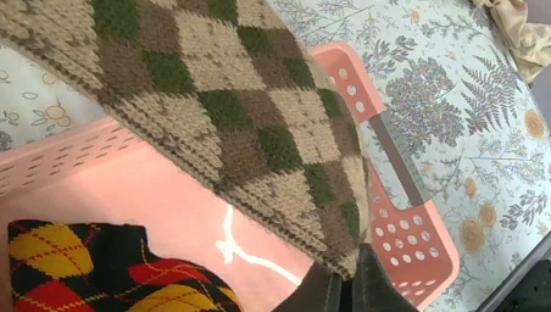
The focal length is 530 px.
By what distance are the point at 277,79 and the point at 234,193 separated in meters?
0.04

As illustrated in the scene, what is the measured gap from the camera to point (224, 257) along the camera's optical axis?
400 mm

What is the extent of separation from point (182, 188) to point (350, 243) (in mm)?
293

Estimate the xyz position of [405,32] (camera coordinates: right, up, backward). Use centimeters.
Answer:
(14.5, 13.8, -57.7)

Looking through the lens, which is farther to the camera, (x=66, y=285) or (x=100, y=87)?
(x=66, y=285)

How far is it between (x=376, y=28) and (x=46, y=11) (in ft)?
1.63

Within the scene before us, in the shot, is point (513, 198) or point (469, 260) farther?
point (513, 198)

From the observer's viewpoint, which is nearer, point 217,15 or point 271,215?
point 271,215

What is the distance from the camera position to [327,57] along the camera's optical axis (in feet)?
1.33

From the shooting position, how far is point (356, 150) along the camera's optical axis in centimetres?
15.5

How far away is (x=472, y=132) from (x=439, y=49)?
0.10 m

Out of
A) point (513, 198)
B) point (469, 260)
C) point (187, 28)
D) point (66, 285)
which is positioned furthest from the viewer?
point (513, 198)

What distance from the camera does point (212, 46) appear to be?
0.12m

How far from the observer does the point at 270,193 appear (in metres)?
0.11

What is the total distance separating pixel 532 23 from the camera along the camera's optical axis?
65.6 cm

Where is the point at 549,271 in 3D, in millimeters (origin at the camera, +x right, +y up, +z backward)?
(330, -139, -584)

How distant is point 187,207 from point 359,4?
293 mm

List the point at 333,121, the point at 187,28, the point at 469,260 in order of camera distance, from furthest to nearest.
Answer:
the point at 469,260, the point at 333,121, the point at 187,28

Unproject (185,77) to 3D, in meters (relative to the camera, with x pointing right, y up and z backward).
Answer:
(-0.017, 0.016, -0.110)

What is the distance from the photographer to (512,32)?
635 millimetres

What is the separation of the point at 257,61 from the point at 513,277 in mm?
526

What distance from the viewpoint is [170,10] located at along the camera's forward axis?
11.7 centimetres

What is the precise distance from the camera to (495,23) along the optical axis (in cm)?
67.2
